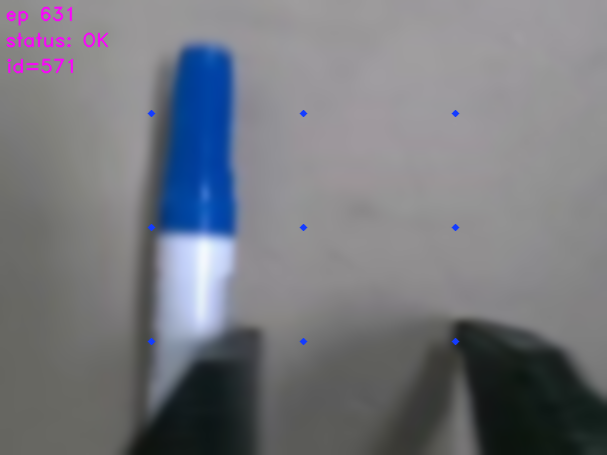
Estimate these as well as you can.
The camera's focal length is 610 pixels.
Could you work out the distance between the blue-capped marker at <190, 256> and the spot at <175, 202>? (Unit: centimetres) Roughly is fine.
1 cm
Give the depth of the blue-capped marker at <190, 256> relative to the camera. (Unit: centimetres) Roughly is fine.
10 cm
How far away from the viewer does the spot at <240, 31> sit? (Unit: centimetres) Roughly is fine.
11 cm
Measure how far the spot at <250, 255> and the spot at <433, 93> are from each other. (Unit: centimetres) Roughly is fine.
4 cm
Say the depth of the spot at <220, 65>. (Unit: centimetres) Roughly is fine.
11 cm
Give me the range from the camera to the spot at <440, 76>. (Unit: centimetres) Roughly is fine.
11 cm
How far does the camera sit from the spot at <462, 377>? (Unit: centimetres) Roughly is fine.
11 cm
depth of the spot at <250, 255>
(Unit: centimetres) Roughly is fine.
11 cm
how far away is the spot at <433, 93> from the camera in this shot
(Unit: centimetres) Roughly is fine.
11 cm
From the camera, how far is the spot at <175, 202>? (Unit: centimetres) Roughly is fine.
11 cm
